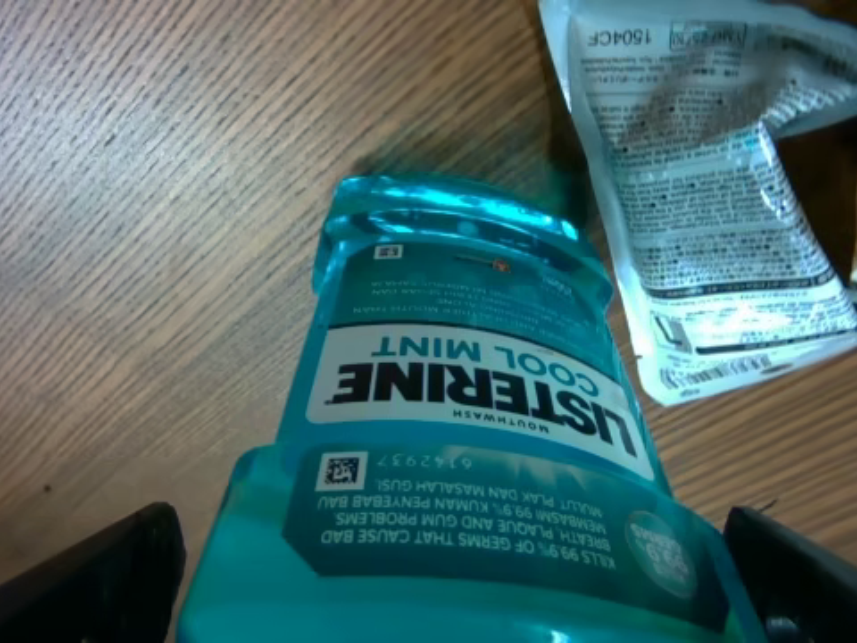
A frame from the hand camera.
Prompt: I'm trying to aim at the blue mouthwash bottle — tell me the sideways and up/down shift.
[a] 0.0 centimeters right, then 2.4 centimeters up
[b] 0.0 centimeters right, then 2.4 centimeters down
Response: a

